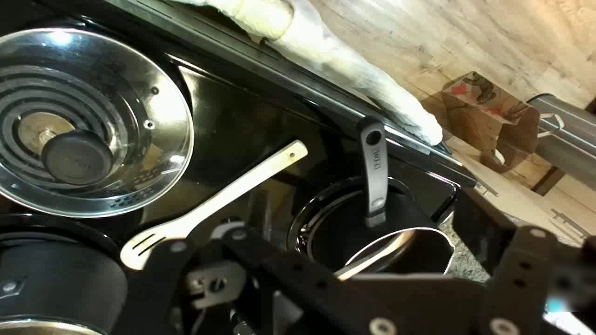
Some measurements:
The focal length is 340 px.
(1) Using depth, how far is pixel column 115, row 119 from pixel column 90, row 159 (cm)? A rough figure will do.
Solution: Just about 7 cm.
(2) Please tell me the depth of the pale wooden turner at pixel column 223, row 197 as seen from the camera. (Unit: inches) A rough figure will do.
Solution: Approximately 18 in.
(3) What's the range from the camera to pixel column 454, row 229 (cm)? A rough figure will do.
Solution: I'd say 16 cm.
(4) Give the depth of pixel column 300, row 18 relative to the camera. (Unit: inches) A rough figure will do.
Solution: About 17 in from the camera.
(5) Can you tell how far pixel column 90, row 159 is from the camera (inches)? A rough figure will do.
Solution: 12 in.
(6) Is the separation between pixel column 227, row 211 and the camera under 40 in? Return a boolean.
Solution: True
